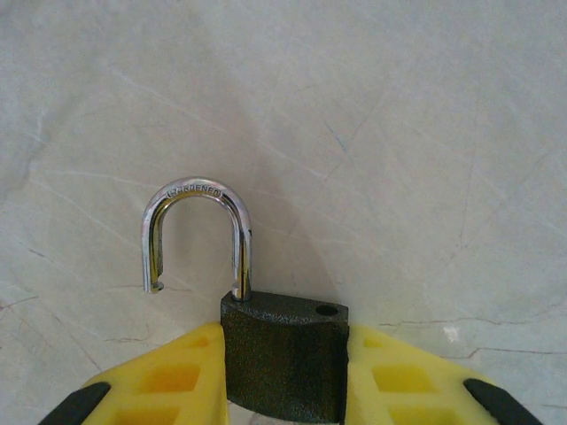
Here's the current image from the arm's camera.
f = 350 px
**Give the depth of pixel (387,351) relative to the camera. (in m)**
0.074 m

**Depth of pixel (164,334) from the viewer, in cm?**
10.0 cm

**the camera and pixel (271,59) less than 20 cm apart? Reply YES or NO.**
YES

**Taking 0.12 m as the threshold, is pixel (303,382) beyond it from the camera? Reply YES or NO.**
NO

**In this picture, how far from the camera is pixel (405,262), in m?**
0.088 m

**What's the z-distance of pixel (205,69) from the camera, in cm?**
8.4 cm

